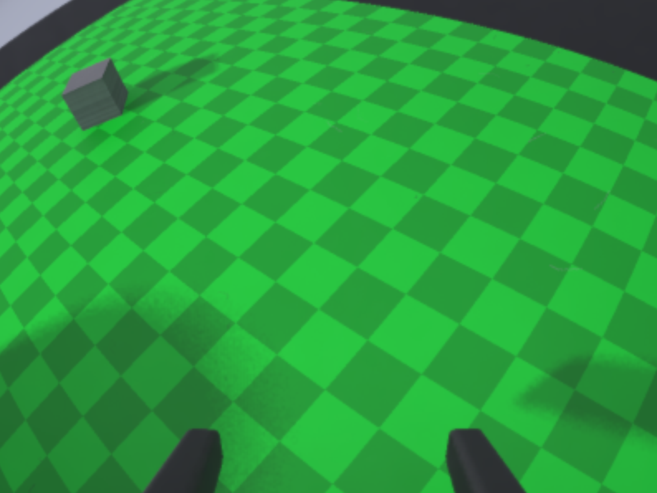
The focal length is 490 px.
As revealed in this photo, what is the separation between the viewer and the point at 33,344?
0.148 metres

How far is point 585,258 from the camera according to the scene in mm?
129

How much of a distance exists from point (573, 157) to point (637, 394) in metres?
0.088

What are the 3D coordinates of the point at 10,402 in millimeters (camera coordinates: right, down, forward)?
(-107, 50, 134)

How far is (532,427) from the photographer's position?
0.102 meters

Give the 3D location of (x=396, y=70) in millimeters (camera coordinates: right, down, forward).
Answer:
(30, -79, 210)

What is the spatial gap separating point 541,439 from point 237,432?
2.94 inches

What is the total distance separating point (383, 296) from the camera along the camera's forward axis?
13.4 cm

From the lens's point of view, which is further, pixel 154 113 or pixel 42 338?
pixel 154 113

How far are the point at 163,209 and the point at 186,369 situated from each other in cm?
7.2

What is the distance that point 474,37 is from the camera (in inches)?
8.67

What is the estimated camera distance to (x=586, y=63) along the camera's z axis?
0.632 feet

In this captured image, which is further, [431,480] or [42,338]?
[42,338]

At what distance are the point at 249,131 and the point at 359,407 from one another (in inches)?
5.04

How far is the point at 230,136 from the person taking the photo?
0.199m

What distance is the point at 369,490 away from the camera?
101mm
